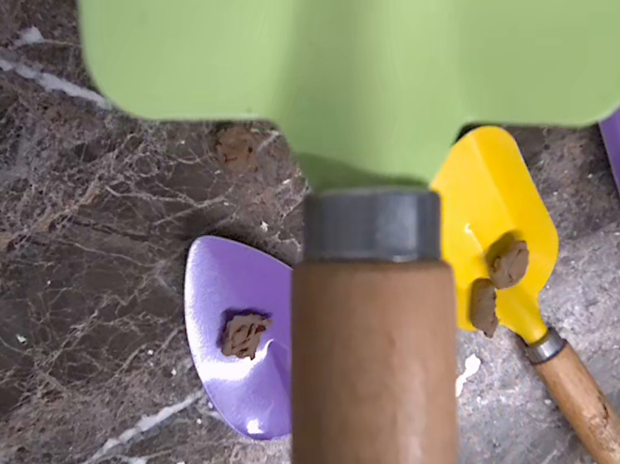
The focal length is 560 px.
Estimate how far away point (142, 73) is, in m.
0.073
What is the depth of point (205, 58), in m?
0.073
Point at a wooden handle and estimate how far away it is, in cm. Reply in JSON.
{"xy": [372, 314], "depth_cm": 6.8}
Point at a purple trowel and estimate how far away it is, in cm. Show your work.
Location: (239, 282)
Opposite edges: (237, 431), (238, 242)
Span in pixels = √((238 - 237)² + (431 - 242)²) = 189 px
Actual span ≈ 8.7 cm
Depth = focal length · actual span / span in pixels = 560 · 8.7 / 189 = 25.8 cm
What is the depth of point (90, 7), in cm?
7.0
